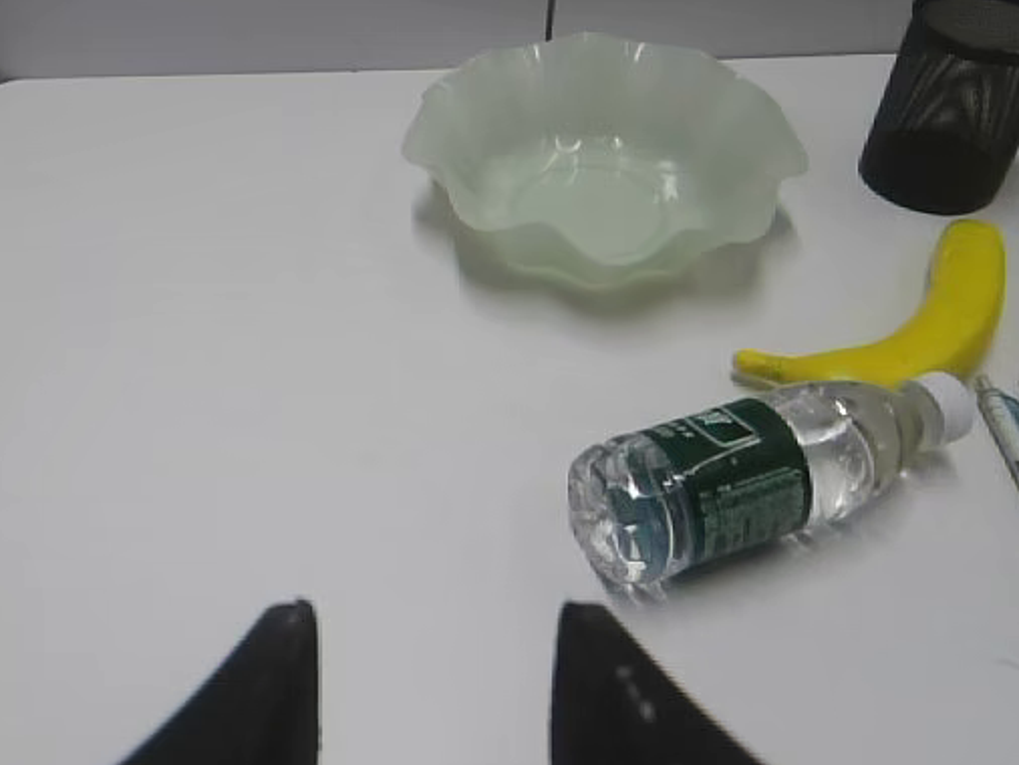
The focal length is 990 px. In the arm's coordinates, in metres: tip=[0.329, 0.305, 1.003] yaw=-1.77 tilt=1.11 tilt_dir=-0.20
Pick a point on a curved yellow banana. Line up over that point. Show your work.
Curved yellow banana: at (949, 329)
Where the gripper would land: below the image
Error right in the image ≈ 0.248 m
Error up in the image ≈ 0.289 m
Image right, in the arm's axes = (cos(yaw), sin(yaw)) = (cos(-1.77), sin(-1.77)) = (-0.198, -0.980)
Image up, in the arm's axes = (-sin(yaw), cos(yaw)) = (0.980, -0.198)
Move = error right × image right + error up × image up = 0.248 × (-0.198, -0.980) + 0.289 × (0.980, -0.198) = (0.234, -0.300) m
New position = tip + move = (0.329, 0.305) + (0.234, -0.300) = (0.563, 0.005) m
Length of the move = √(0.234² + (-0.300)²) = 0.380 m
Lined up before the move (within 0.02 m)? 0.380 ≥ 0.02, so no
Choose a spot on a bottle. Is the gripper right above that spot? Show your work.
Bottle: at (681, 494)
Where the gripper would land: below the image
Error right in the image ≈ 0.096 m
Error up in the image ≈ 0.166 m
Image right, in the arm's axes = (cos(yaw), sin(yaw)) = (cos(-1.77), sin(-1.77)) = (-0.198, -0.980)
Image up, in the arm's axes = (-sin(yaw), cos(yaw)) = (0.980, -0.198)
Move = error right × image right + error up × image up = 0.096 × (-0.198, -0.980) + 0.166 × (0.980, -0.198) = (0.144, -0.127) m
New position = tip + move = (0.329, 0.305) + (0.144, -0.127) = (0.473, 0.178) m
Length of the move = √(0.144² + (-0.127)²) = 0.192 m
Lined up (within 0.02 m)? 0.192 ≥ 0.02, so no
